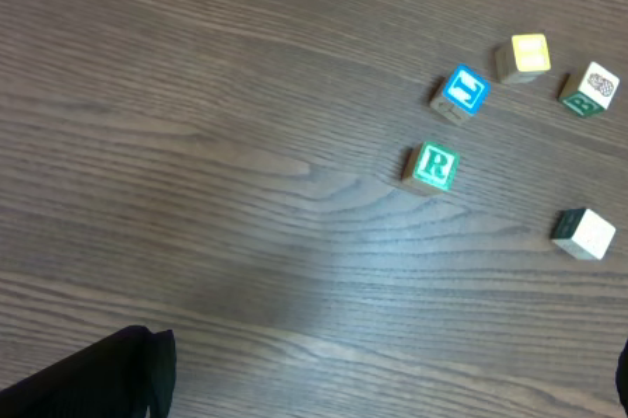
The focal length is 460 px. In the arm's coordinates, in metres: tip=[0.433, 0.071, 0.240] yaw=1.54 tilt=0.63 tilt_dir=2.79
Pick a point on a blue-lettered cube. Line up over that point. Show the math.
Blue-lettered cube: at (457, 100)
Spot straight below the gripper: (298, 285)
Offset right in the image ≈ 0.112 m
Offset up in the image ≈ 0.138 m
Image right, in the arm's axes = (cos(yaw), sin(yaw)) = (cos(1.54), sin(1.54)) = (0.031, 1.000)
Image up, in the arm's axes = (-sin(yaw), cos(yaw)) = (-1.000, 0.031)
Move = offset right * image right + offset up * image up = 0.112 * (0.031, 1.000) + 0.138 * (-1.000, 0.031) = (-0.135, 0.116) m
New position = tip + move = (0.433, 0.071) + (-0.135, 0.116) = (0.298, 0.187) m
Length of the move = sqrt((-0.135)^2 + 0.116^2) = 0.178 m
Lined up already (within 0.02 m)? 0.178 >= 0.02, so no
